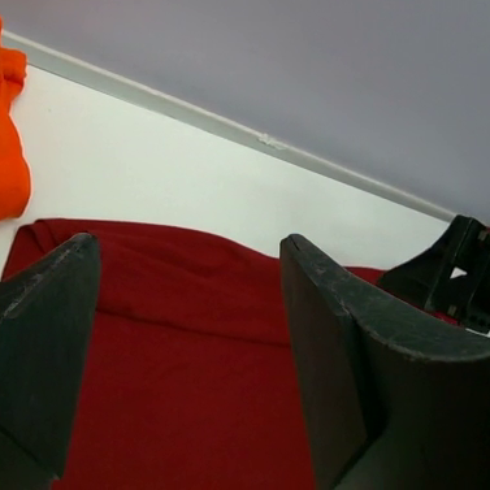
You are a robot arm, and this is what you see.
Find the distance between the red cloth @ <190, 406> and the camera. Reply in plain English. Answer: Around 454 mm.
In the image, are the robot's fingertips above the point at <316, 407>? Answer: Yes.
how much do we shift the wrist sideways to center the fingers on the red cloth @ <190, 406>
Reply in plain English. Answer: Should be 12 mm left.
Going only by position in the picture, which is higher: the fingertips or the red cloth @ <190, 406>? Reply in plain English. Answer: The fingertips are higher in the picture.
